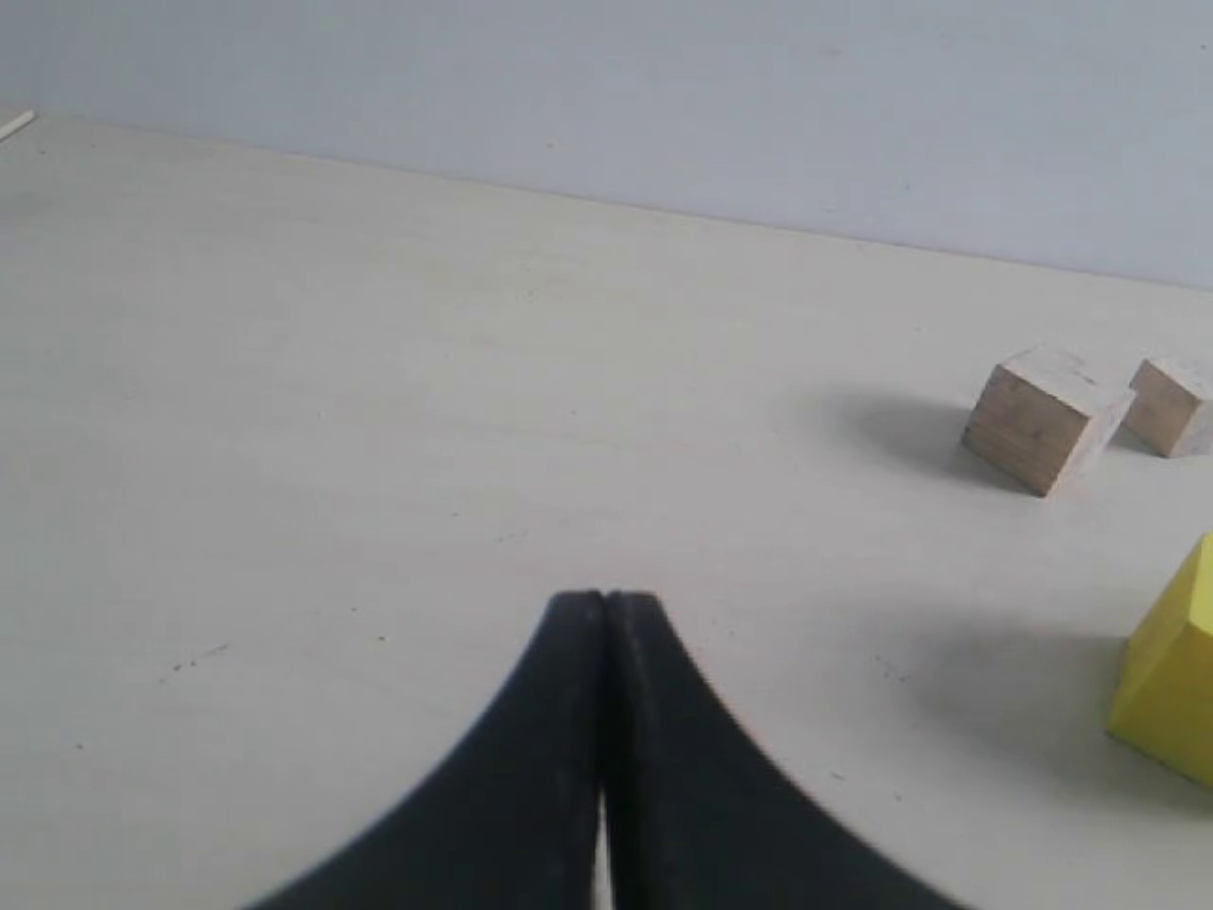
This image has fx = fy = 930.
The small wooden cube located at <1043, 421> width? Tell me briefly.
Close to 6.2cm.
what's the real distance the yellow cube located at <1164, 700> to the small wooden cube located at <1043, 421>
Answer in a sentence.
I'd say 15.4cm.
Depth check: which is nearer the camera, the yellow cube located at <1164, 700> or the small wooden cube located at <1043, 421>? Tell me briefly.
The yellow cube, by the look of it.
